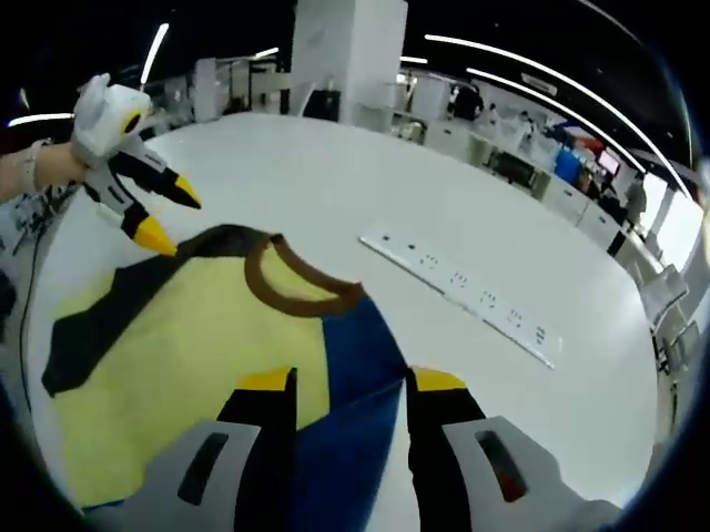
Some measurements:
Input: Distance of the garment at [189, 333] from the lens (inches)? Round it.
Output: 7 inches from the camera.
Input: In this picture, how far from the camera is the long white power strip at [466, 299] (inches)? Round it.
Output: About 9 inches.
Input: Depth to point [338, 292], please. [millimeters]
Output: 222 millimeters from the camera.
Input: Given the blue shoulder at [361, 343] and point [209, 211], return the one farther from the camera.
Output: The farther one is point [209, 211].
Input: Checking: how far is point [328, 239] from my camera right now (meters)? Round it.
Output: About 0.29 meters from the camera.
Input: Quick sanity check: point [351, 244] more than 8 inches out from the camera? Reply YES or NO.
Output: YES
